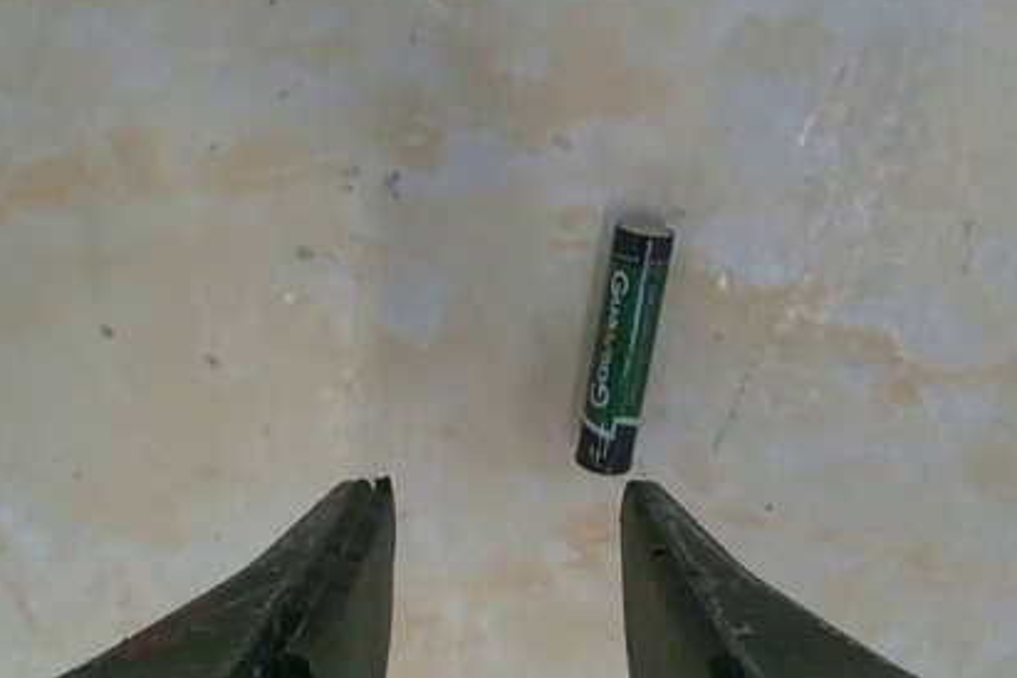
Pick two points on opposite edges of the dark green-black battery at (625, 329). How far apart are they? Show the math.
Actual size: about 4.4 cm
Opposite edges: (598, 470), (647, 218)
Size in the image = sqrt((647 - 598)^2 + (470 - 218)^2) = 257 px
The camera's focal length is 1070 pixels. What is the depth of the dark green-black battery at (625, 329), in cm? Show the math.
Distance from the camera = focal length * actual size / size in the image = 1070 * 4.4 / 257 = 18.3 cm
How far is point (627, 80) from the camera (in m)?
0.17
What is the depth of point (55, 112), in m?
0.17
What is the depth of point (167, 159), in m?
0.17
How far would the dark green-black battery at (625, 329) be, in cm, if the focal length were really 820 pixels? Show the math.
Distance from the camera = focal length * actual size / size in the image = 820 * 4.4 / 257 = 14.0 cm
